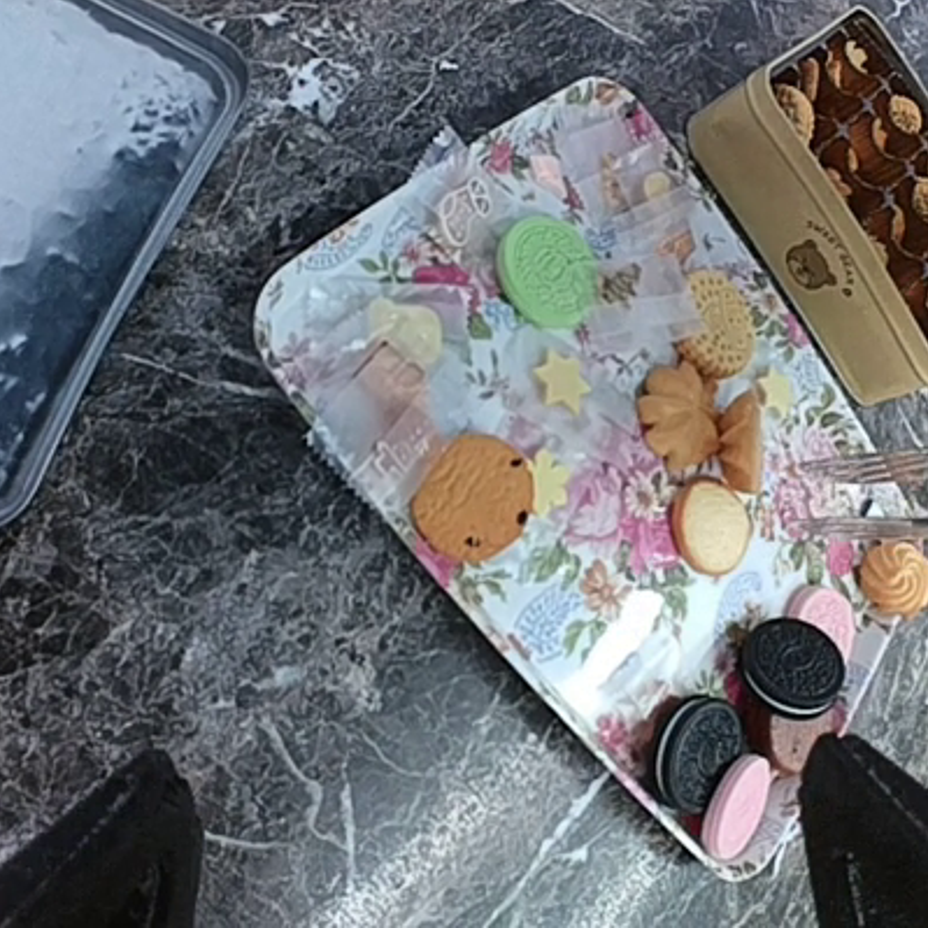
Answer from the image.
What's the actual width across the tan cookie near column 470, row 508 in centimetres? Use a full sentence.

Side to side, the width of the tan cookie near column 470, row 508 is about 3.7 cm.

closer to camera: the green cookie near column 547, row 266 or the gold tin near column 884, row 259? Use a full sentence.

For the green cookie near column 547, row 266 versus the gold tin near column 884, row 259, closer to the camera is the green cookie.

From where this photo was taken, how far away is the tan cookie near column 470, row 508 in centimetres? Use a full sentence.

Relative to the camera, the tan cookie near column 470, row 508 sits at a depth of 25.5 cm.

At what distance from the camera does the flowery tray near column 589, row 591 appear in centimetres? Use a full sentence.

The depth of the flowery tray near column 589, row 591 is 27.9 cm.

